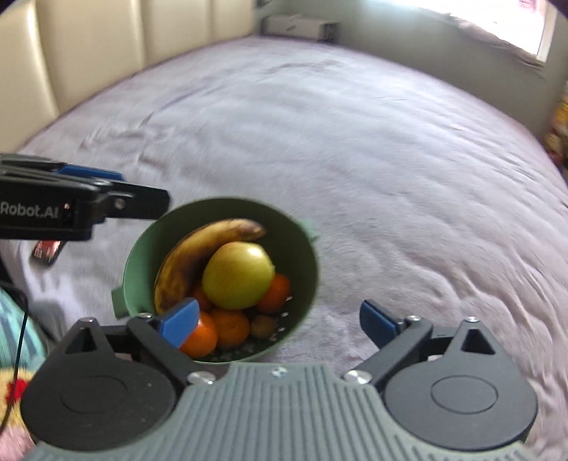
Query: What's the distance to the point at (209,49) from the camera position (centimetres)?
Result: 113.9
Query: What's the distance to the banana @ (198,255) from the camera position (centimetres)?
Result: 24.8
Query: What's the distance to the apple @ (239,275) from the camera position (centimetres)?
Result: 23.1
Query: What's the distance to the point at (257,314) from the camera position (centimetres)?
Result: 27.9
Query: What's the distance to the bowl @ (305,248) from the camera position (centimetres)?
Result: 27.3
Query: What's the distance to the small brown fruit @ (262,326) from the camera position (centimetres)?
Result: 27.2
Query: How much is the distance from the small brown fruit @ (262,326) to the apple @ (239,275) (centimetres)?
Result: 7.4
